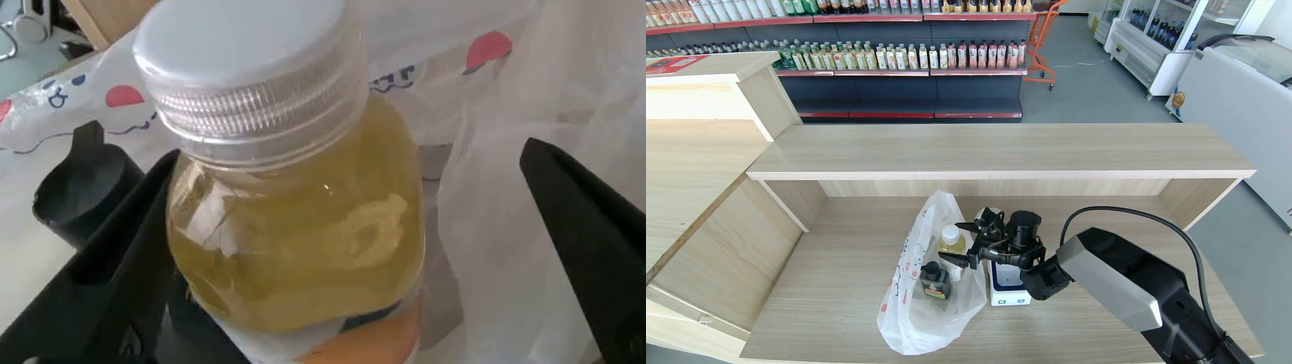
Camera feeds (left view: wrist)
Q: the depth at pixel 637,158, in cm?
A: About 12.1 centimeters.
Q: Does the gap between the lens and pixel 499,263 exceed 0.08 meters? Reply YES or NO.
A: YES.
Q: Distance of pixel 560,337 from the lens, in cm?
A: About 11.7 centimeters.
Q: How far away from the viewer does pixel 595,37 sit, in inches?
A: About 5.8 inches.
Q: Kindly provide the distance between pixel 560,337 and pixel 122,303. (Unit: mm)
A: About 114 millimeters.
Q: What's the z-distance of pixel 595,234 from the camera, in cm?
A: About 8.6 centimeters.
